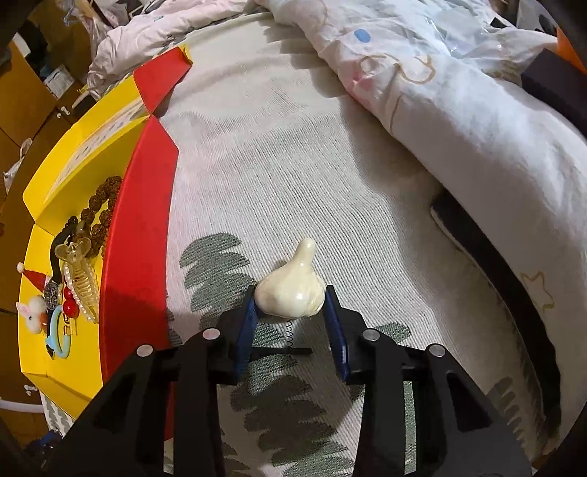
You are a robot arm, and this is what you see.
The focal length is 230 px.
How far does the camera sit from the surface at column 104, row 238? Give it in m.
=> Around 0.170 metres.
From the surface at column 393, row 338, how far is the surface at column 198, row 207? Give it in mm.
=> It comes to 166 millimetres.
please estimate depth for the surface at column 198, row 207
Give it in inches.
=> I'd estimate 6.7 inches.
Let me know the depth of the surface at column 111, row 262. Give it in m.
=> 0.097 metres.
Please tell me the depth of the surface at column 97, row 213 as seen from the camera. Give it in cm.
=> Estimated at 20.9 centimetres.
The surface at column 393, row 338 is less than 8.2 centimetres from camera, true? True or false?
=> false
